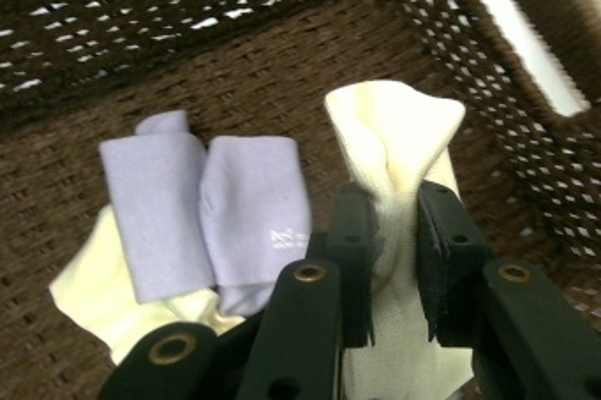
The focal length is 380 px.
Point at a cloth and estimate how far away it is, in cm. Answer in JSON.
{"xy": [254, 208], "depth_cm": 21.2}
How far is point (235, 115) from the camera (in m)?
0.240
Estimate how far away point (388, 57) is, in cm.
26.7
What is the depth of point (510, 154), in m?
0.252
